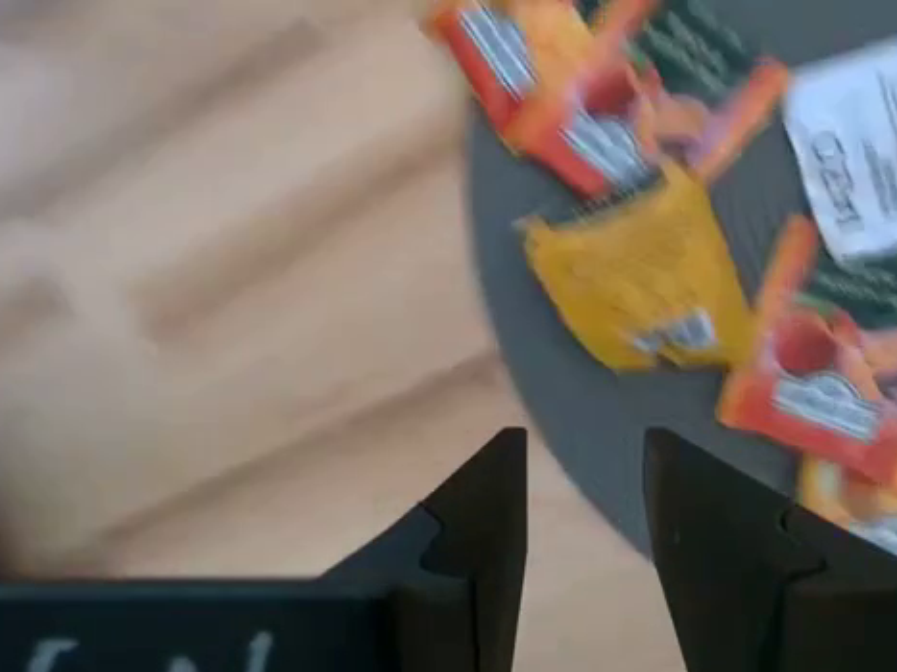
Operator: I'm curious how wide the yellow sachet at (630,258) is. Tell me briefly.
Robot: Somewhere near 0.060 meters.
Operator: Give me the depth of the yellow sachet at (630,258). Answer in a sentence.
Robot: I'd say 0.209 meters.
